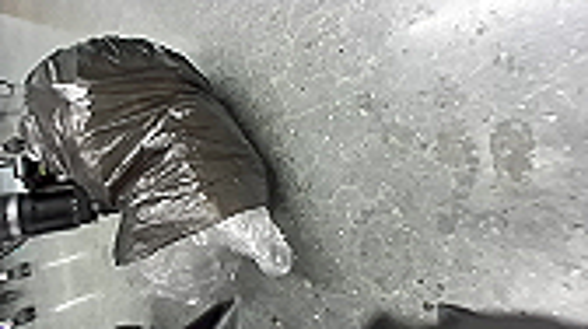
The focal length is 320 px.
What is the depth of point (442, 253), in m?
0.275
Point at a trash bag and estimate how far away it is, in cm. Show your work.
Position in the image: (131, 131)
Endpoints: (70, 46), (198, 229)
Span in the image = √((198 - 70)² + (229 - 46)²) = 223 px
Physical span ≈ 22.7 cm
Depth = focal length × physical span / span in the image = 320 × 22.7 / 223 = 32.6 cm
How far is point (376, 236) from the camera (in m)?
0.313
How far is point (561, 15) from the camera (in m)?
0.220
